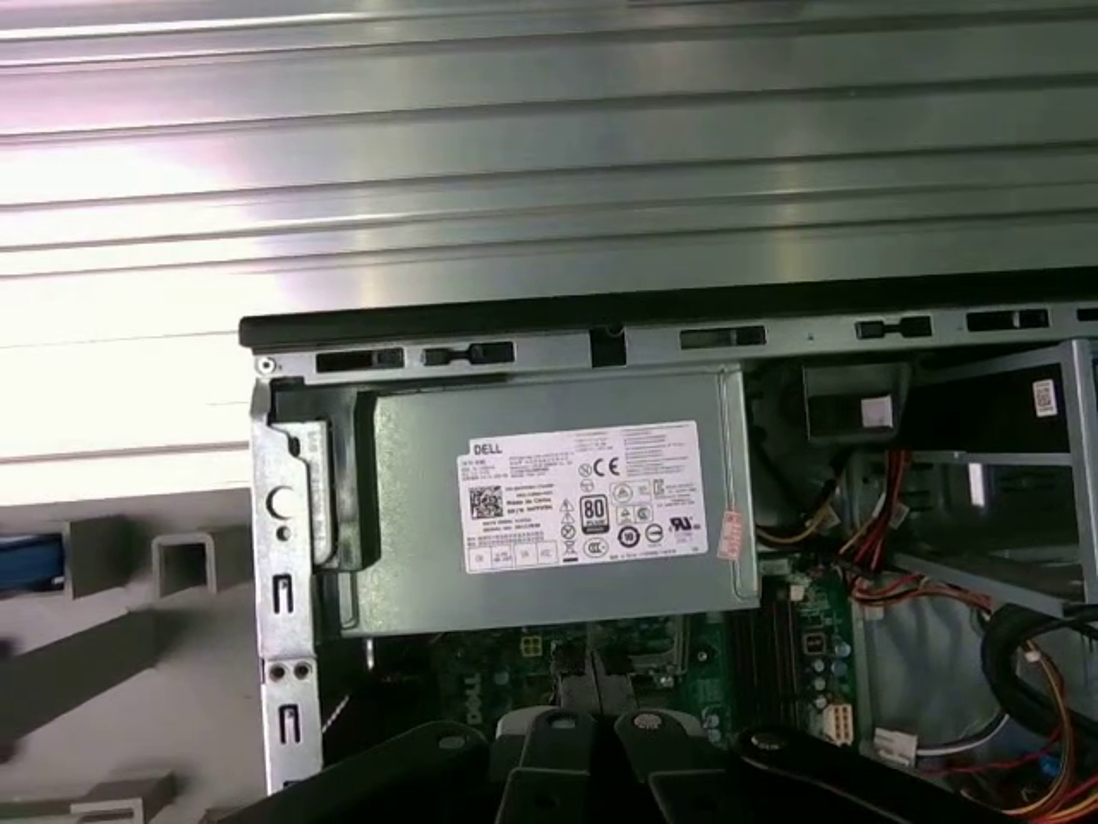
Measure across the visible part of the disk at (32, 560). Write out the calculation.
True size ≈ 2.5 cm
Edges: (32, 536), (32, 591)
Apparent size = 591 - 536 = 55 px
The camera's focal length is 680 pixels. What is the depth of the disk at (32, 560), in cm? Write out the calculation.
Depth = focal length * true size / apparent size = 680 * 2.5 / 55 = 30.9 cm
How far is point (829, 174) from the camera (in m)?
0.385
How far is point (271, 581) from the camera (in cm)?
19.9
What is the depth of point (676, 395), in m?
0.218
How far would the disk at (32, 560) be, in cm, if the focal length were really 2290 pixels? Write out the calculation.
Depth = focal length * true size / apparent size = 2290 * 2.5 / 55 = 104.1 cm
